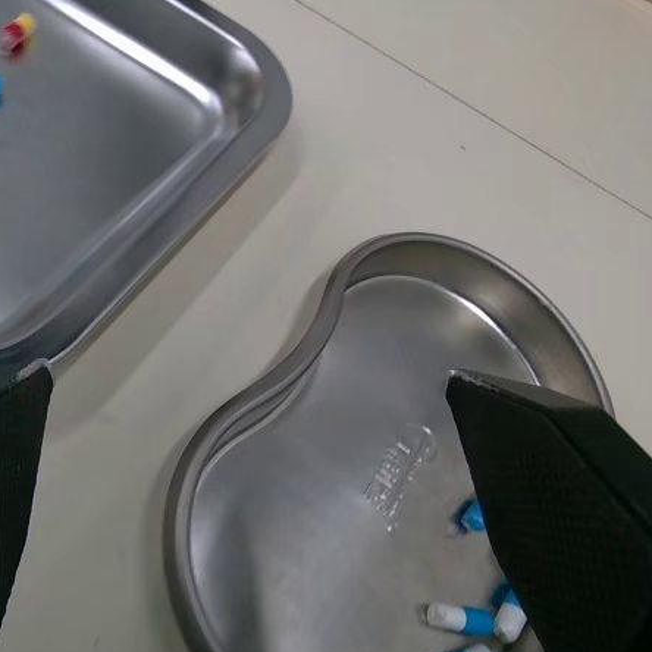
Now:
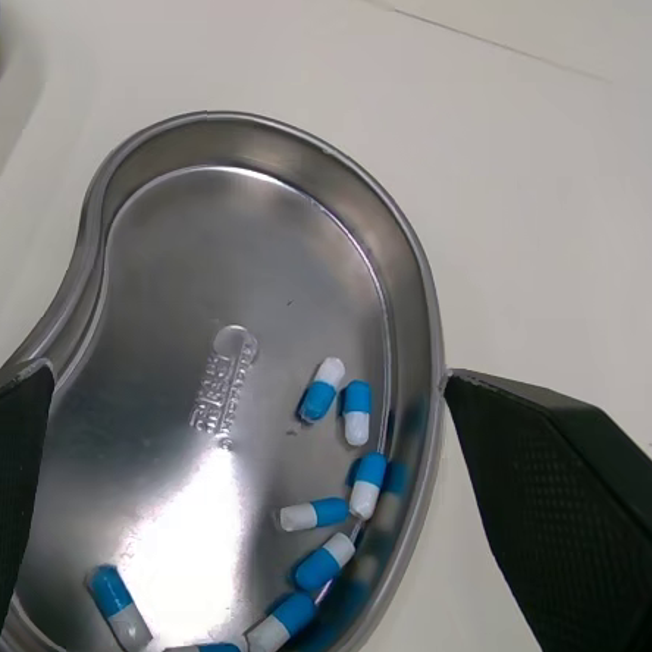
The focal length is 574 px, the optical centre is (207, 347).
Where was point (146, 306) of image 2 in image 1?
[346, 380]
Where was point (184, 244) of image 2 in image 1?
[389, 338]
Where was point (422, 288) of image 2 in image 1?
hidden
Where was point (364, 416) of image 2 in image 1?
hidden
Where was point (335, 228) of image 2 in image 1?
[522, 367]
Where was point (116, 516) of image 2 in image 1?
[286, 552]
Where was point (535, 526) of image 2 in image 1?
on the gripper
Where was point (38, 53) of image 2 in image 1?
[301, 148]
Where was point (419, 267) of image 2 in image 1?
hidden
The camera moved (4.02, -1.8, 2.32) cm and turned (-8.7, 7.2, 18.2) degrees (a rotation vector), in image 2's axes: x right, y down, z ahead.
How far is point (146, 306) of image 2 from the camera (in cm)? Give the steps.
In image 1: (346, 380)
Lens distortion: small
Corrected for the turn = (346, 380) rotated by (8.7, -7.2, -18.2) degrees = (263, 261)
Disparity in x = 263 - 146 = 117 px
Pixels from centre = 263 - 207 = 56 px
Depth = (focal length · move right - pixels from centre · move ahead) / disparity = (574 · 4.02 - 56 · 2.32) / 117 = (2307.48 - 129.92) / 117 = 2177.56 / 117 = 18.6 cm
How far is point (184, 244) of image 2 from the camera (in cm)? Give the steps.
In image 1: (389, 338)
Lens distortion: small
Corrected for the turn = (389, 338) rotated by (8.7, -7.2, -18.2) degrees = (291, 208)
Disparity in x = 291 - 184 = 107 px
Pixels from centre = 291 - 207 = 84 px
Depth = (focal length · move right - pixels from centre · move ahead) / disparity = (574 · 4.02 - 84 · 2.32) / 107 = (2307.48 - 194.88) / 107 = 2112.6 / 107 = 19.7 cm
